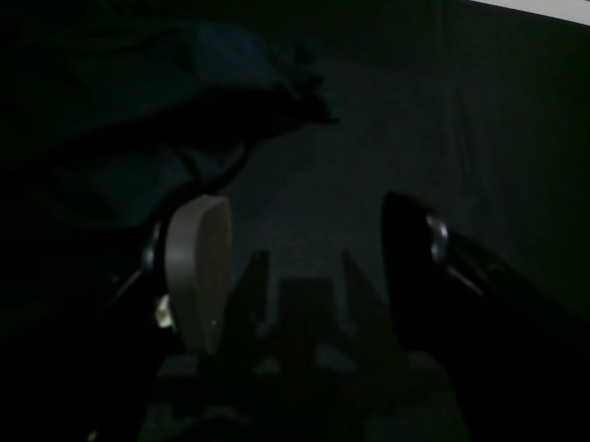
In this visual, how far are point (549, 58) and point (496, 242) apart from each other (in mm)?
250

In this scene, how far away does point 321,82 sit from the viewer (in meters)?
0.326

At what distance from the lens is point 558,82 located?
0.371 m

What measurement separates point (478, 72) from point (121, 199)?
1.123ft

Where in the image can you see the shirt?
(138, 86)

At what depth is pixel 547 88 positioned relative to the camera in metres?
0.364

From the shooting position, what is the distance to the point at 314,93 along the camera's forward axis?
321mm

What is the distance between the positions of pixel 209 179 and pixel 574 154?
1.054 ft

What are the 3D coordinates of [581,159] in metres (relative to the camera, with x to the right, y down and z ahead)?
(0.258, -0.055, 0.326)

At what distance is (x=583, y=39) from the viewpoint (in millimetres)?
413

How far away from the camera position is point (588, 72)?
1.268 ft

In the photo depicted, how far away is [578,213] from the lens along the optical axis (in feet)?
0.974

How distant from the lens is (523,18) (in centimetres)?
41.5

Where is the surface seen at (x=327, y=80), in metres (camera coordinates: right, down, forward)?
(0.029, -0.126, 0.331)
